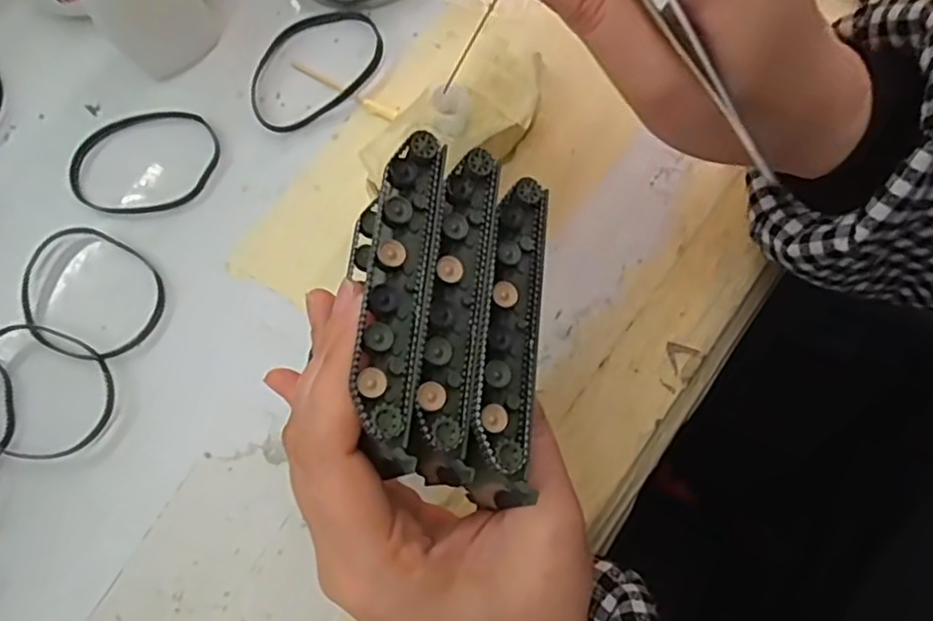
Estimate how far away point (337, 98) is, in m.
0.306
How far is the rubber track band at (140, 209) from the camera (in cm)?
30.3
